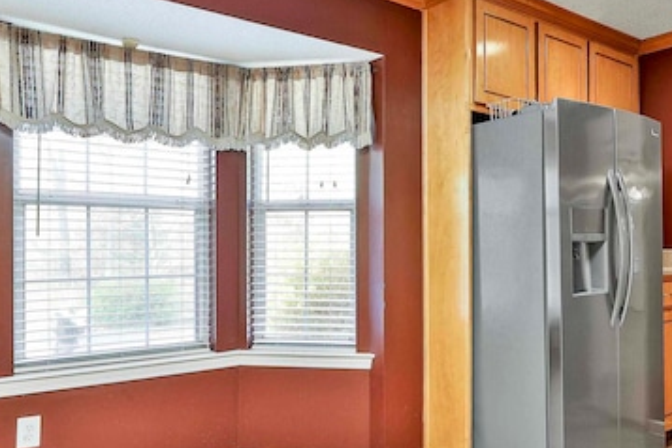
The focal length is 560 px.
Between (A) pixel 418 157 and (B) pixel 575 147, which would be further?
(A) pixel 418 157

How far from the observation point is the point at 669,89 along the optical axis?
3.37 meters

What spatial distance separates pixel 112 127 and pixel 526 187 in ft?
6.06

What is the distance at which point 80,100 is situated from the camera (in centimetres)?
249

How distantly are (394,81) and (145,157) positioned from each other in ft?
4.15

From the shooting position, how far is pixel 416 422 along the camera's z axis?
2.80 m

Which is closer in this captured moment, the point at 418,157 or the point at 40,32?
the point at 40,32

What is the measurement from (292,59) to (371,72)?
39 cm

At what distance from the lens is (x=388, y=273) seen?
9.02ft

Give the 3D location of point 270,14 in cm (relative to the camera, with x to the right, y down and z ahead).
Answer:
(-27, -88, 244)

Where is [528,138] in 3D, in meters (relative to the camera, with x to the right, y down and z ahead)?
(0.84, -0.37, 2.45)

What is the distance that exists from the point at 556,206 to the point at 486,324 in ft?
2.13

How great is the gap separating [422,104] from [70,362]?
2.07 metres

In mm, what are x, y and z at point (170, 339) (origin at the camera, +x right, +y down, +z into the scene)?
(-822, 582, 2817)

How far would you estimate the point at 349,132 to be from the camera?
109 inches

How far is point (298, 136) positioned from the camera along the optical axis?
282 centimetres

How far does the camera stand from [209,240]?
114 inches

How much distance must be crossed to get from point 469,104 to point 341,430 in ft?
5.66

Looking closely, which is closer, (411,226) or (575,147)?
(575,147)

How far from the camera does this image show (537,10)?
2.91 metres

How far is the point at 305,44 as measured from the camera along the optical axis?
8.65 feet
